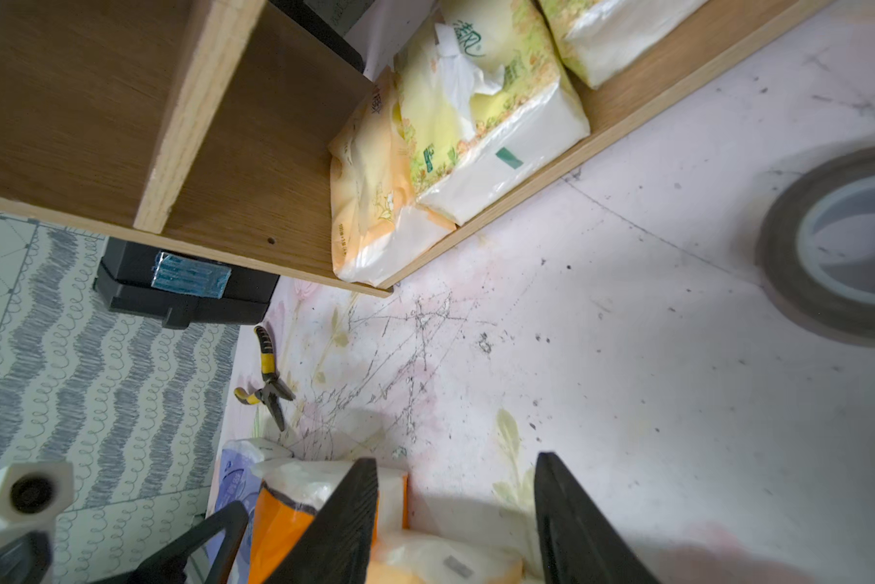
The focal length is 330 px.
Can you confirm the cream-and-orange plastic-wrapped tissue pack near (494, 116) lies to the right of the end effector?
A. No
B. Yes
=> B
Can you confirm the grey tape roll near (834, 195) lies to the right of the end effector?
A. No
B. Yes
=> B
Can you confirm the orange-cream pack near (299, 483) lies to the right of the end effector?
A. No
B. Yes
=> A
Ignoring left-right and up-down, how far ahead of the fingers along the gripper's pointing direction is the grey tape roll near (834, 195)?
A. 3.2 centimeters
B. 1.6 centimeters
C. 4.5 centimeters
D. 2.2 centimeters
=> C
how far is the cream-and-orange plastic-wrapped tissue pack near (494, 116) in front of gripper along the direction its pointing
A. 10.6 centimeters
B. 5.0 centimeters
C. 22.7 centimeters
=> A
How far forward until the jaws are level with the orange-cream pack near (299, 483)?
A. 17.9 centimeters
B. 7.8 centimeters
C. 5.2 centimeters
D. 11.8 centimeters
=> B
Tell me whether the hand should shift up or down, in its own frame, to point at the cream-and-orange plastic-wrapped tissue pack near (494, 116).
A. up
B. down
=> A
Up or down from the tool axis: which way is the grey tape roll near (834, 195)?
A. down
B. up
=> B
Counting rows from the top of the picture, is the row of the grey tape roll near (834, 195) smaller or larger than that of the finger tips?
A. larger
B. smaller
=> B
